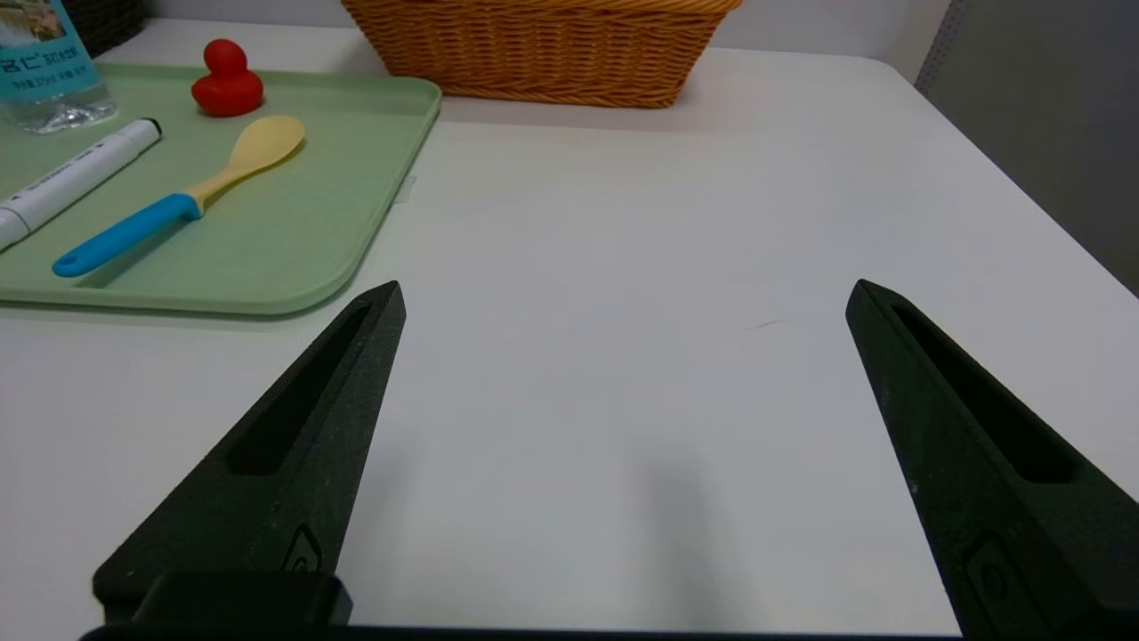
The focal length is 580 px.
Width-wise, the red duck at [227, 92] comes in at 41 millimetres.
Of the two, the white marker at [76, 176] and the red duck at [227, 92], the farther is the red duck.
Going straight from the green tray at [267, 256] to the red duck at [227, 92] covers 189 millimetres.
